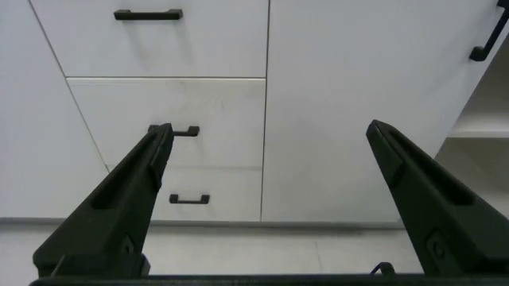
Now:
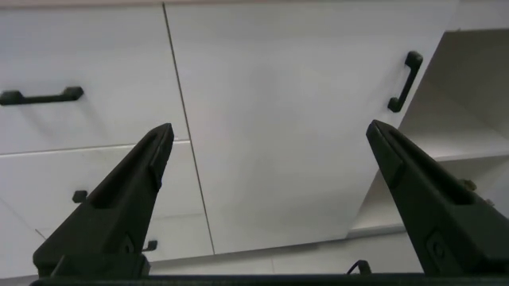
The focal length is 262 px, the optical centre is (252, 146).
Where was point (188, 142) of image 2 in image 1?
[263, 80]
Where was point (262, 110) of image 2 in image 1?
[341, 50]
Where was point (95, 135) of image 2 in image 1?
[182, 63]
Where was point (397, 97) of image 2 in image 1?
[482, 45]
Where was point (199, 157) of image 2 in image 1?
[270, 99]
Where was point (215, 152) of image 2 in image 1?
[286, 94]
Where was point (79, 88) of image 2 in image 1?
[180, 10]
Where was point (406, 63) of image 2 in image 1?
[498, 5]
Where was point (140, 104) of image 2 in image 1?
[229, 32]
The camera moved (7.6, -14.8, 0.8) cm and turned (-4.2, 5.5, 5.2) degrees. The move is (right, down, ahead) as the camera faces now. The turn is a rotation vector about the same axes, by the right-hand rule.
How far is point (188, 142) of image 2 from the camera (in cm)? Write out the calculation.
Same point in image 1: (263, 80)
Lens distortion: small
With the camera's turn undone = (263, 80) rotated by (4.2, -5.5, -5.2) degrees = (231, 59)
Parallax in y = 59 − 142 = -83 px
Pixels from centre = 59 − 146 = -87 px
Depth = (focal length × move down − pixels from centre × move ahead) / parallax = (262 × (-14.8) − (-87) × 0.8) / (-83) = (-3877.6 − (-69.6)) / (-83) = -3808 / (-83) = 45.9 cm
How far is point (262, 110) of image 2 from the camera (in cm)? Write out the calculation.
Same point in image 1: (341, 50)
Lens distortion: small
With the camera's turn undone = (341, 50) rotated by (4.2, -5.5, -5.2) degrees = (306, 24)
Parallax in y = 24 − 110 = -86 px
Pixels from centre = 24 − 146 = -122 px
Depth = (focal length × move down − pixels from centre × move ahead) / parallax = (262 × (-14.8) − (-122) × 0.8) / (-86) = (-3877.6 − (-97.6)) / (-86) = -3780 / (-86) = 44.0 cm
